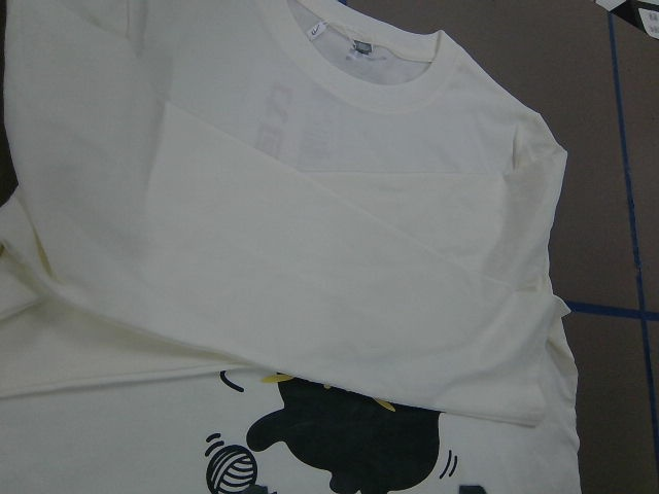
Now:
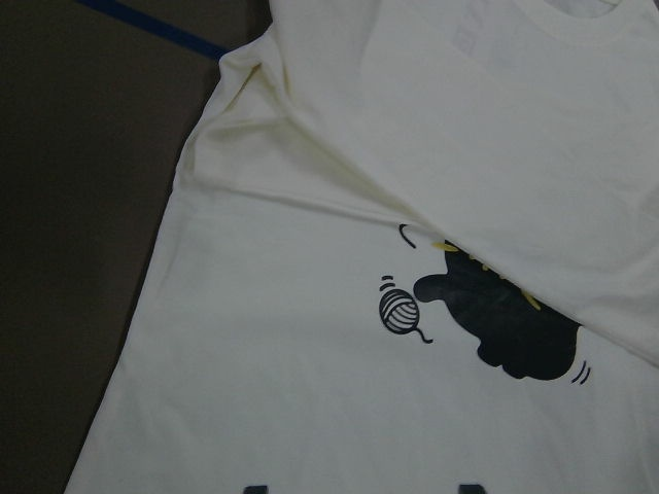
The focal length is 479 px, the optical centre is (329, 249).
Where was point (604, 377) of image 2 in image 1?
[474, 458]
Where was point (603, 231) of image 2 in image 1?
[448, 307]
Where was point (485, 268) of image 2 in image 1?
[327, 386]
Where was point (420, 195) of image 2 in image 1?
[237, 333]
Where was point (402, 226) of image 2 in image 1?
[223, 373]
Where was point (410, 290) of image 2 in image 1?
[243, 442]
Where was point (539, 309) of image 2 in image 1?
[393, 410]
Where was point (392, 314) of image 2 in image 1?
[224, 479]
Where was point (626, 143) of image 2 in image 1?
[459, 208]
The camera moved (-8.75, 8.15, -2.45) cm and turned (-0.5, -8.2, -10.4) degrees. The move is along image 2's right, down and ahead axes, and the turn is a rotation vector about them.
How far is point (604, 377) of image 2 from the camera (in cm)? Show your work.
In image 1: (474, 458)
Lens distortion: small
With the camera's turn undone = (474, 458) rotated by (0.5, 8.2, 10.4) degrees = (509, 493)
Shift in y = 493 - 377 = 116 px
Pixels from centre = 493 - 249 = 244 px
Depth = (focal length × move down - pixels from centre × move ahead) / shift = (479 × 8.15 - 244 × (-2.45)) / 116 = (3903.85 - (-597.8)) / 116 = 4501.65 / 116 = 38.8 cm
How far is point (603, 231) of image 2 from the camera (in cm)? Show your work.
In image 1: (448, 307)
Lens distortion: small
With the camera's turn undone = (448, 307) rotated by (0.5, 8.2, 10.4) degrees = (511, 333)
Shift in y = 333 - 231 = 102 px
Pixels from centre = 333 - 249 = 84 px
Depth = (focal length × move down - pixels from centre × move ahead) / shift = (479 × 8.15 - 84 × (-2.45)) / 102 = (3903.85 - (-205.8)) / 102 = 4109.65 / 102 = 40.3 cm
